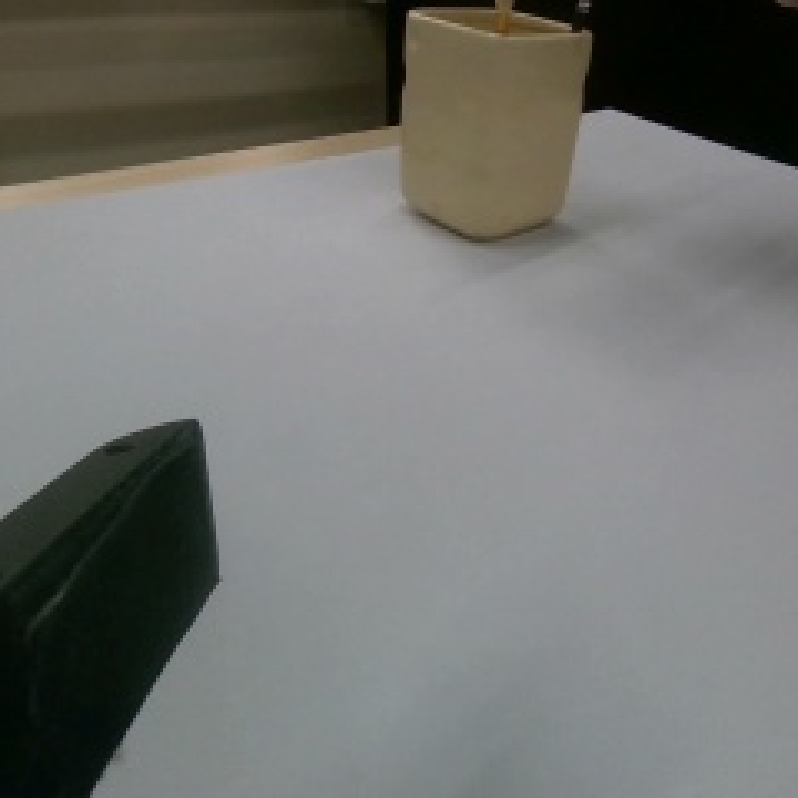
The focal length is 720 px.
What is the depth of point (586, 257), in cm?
41.5
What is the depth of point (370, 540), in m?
0.219
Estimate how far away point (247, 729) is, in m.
0.167
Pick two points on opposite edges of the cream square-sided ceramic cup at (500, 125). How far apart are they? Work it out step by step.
Real size ≈ 9.9 cm
Edge pixels: (402, 118), (578, 132)
Size in the image = √((578 − 402)² + (132 − 118)²) = 177 px
